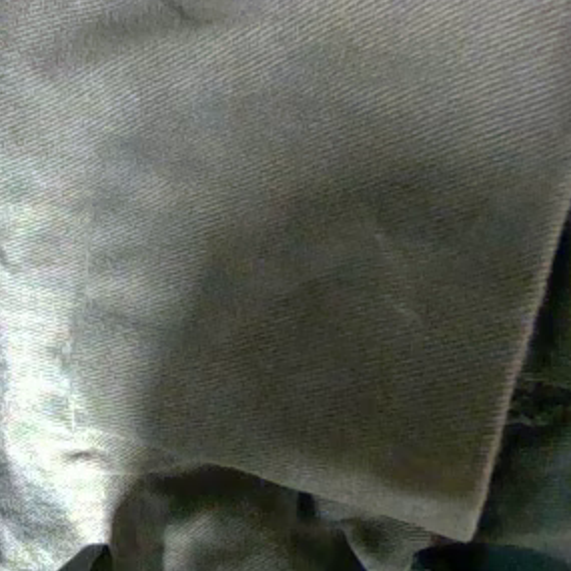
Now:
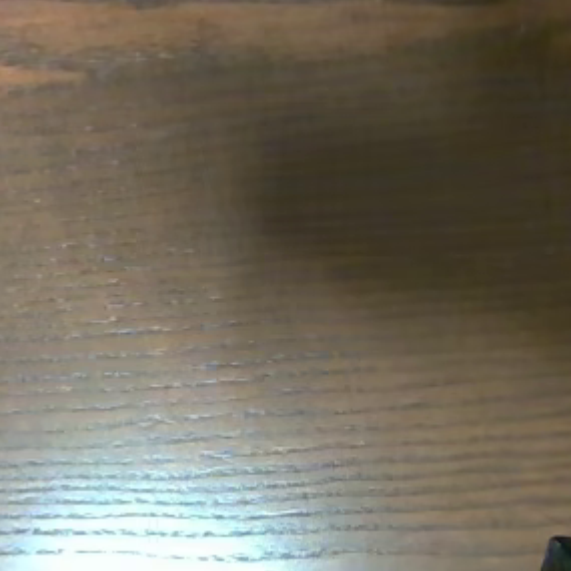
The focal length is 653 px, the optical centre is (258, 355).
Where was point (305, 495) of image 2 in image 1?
out of view
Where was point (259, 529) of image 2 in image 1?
out of view
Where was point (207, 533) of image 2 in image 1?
out of view
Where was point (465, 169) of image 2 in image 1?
out of view
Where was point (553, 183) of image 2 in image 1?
out of view
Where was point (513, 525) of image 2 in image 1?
out of view
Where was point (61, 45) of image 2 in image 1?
out of view
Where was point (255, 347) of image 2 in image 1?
out of view
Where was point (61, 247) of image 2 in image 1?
out of view
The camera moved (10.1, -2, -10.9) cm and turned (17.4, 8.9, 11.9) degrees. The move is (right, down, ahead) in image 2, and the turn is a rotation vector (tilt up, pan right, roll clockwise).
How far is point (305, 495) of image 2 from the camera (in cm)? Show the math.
Same point in image 1: out of view, so can't triangulate
Estimated depth ≈ 19.3 cm
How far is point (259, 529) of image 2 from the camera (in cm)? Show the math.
Same point in image 1: out of view, so can't triangulate
Estimated depth ≈ 19.4 cm
